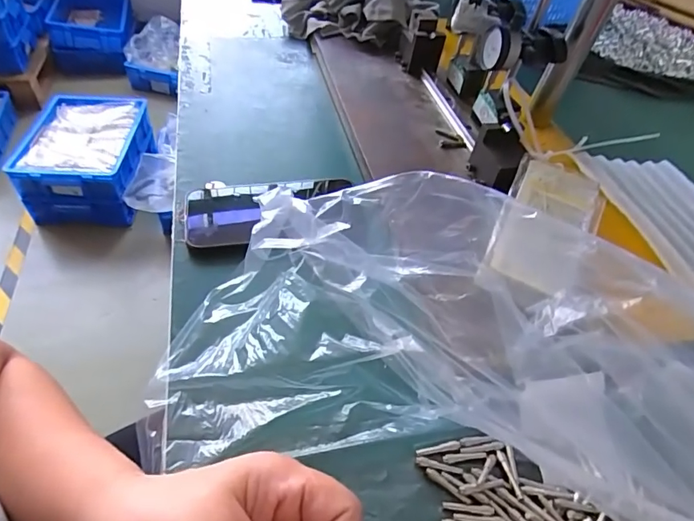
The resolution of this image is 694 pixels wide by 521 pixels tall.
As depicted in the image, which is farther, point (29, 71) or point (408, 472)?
point (29, 71)

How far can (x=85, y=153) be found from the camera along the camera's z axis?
133.8 centimetres

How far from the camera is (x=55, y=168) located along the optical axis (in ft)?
4.196

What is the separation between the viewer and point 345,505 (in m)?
0.213

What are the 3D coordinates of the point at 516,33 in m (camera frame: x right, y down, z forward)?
(0.155, -0.210, 0.422)

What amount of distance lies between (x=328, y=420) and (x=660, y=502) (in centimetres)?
20.6

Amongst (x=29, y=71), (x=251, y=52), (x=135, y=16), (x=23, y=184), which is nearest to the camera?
(x=251, y=52)

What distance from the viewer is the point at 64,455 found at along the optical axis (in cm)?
25.4

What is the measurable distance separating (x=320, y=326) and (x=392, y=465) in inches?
3.86

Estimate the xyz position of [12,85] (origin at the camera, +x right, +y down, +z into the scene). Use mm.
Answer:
(-1371, -717, 1755)

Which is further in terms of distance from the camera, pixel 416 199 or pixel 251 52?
pixel 251 52

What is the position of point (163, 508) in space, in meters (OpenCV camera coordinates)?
(-0.083, 0.110, 0.204)

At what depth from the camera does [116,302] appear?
1280mm

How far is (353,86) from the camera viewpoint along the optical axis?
1.870ft

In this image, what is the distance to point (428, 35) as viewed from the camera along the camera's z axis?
1.860ft

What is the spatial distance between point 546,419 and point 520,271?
0.109 metres

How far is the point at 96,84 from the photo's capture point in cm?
200.7

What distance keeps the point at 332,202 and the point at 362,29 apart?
1.532 ft

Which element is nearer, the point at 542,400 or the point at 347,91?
the point at 542,400

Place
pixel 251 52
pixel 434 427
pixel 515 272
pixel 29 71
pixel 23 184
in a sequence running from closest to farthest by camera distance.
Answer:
1. pixel 434 427
2. pixel 515 272
3. pixel 251 52
4. pixel 23 184
5. pixel 29 71

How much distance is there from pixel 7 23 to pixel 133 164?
3.465ft

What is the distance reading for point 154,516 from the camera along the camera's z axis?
20.1cm

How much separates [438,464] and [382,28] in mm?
566
